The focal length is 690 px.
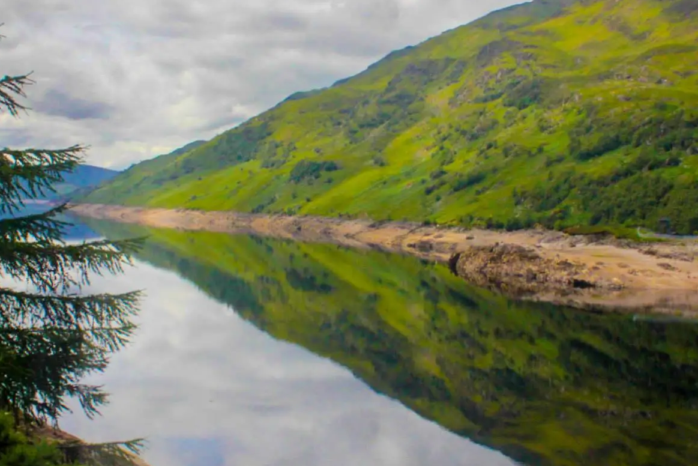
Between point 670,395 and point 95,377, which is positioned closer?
point 670,395

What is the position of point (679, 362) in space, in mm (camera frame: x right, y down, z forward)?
(25475, 9999, 51412)

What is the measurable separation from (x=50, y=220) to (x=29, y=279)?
1.81 meters

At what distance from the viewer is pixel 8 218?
66.7ft

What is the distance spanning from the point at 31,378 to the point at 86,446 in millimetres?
2300

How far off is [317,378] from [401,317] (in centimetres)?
2484

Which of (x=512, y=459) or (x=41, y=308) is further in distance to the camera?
(x=512, y=459)

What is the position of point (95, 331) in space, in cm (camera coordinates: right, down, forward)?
(-717, 281, 2062)

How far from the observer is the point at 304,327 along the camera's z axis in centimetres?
7456

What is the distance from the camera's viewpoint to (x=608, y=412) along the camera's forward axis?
1593 inches

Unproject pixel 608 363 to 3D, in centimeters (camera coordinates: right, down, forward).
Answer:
(2000, 1007, 5184)

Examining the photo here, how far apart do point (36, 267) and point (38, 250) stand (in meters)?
0.52

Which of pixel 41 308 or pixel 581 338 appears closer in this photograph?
pixel 41 308

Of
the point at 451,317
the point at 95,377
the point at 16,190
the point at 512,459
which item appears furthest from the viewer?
the point at 451,317

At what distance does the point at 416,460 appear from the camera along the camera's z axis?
35.0 m

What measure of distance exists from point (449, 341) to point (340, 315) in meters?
19.2

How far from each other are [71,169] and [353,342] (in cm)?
4839

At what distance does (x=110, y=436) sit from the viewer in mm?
37933

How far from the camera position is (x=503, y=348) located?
59.6m

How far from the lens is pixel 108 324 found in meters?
20.9

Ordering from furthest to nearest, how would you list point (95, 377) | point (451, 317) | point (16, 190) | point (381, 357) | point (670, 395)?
point (451, 317)
point (381, 357)
point (95, 377)
point (670, 395)
point (16, 190)

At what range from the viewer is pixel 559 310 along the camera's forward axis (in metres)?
75.8

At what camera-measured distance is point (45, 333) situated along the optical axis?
2007 centimetres
